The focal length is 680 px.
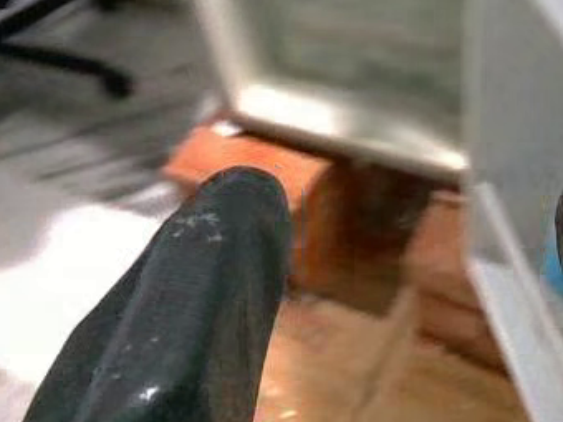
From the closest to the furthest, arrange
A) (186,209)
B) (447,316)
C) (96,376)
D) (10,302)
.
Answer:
1. (96,376)
2. (186,209)
3. (447,316)
4. (10,302)

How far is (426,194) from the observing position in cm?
100.0

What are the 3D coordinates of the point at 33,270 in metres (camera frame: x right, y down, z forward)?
(-0.368, 0.088, 1.085)

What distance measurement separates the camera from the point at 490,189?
544 millimetres

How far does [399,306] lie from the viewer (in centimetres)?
90.9

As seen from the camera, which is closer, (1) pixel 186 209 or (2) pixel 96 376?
(2) pixel 96 376

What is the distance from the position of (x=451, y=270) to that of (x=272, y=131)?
29.5 centimetres

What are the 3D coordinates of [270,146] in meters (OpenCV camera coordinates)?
(-0.013, -0.084, 0.884)

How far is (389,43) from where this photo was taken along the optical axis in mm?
779

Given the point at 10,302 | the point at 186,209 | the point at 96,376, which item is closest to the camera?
the point at 96,376

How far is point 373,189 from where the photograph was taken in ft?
3.288

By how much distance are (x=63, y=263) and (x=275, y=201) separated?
1044 millimetres

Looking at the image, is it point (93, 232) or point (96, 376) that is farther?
point (93, 232)

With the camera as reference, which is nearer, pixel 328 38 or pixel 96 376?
pixel 96 376

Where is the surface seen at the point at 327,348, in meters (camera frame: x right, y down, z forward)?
(0.061, 0.181, 0.902)

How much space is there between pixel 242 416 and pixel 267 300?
15 mm

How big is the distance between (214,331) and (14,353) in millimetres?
1021

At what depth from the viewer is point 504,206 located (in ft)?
1.785

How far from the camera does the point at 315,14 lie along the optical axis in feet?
2.621

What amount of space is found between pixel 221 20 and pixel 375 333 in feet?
1.458

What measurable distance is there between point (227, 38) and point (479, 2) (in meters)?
0.443

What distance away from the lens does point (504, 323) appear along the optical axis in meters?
0.595

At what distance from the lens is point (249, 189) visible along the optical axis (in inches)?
3.44
